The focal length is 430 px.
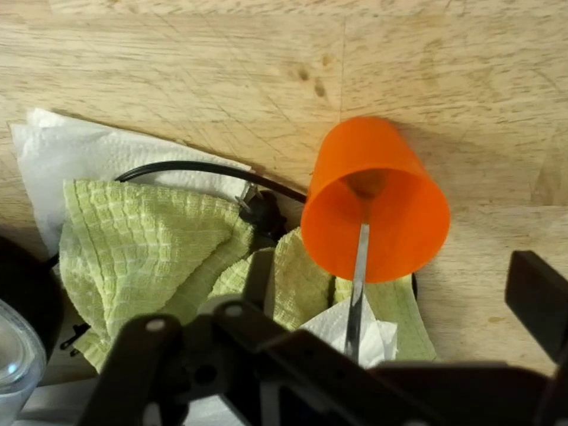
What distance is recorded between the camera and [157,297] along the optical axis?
0.28 m

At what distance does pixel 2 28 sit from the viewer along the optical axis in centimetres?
25.4

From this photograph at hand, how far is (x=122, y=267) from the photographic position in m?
0.29

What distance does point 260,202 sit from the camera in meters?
0.29

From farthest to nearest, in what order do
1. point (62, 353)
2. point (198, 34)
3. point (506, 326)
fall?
1. point (62, 353)
2. point (506, 326)
3. point (198, 34)

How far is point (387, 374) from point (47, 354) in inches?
12.94

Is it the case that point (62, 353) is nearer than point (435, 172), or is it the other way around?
point (435, 172)

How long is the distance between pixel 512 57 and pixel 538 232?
137 mm

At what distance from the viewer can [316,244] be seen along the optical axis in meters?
0.21

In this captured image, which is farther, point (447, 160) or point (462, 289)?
point (462, 289)

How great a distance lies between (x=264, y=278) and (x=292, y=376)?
0.166 ft

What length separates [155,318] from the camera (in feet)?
0.36

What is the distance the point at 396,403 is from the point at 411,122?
8.76 inches

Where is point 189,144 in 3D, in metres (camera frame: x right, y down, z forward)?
(-0.061, -0.045, 0.287)

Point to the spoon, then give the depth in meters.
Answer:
[359,281], 0.212 meters

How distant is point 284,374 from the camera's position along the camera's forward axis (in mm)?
88

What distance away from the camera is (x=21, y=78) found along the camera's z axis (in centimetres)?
27.0

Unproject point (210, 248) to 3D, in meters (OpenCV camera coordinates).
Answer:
(-0.049, 0.024, 0.295)
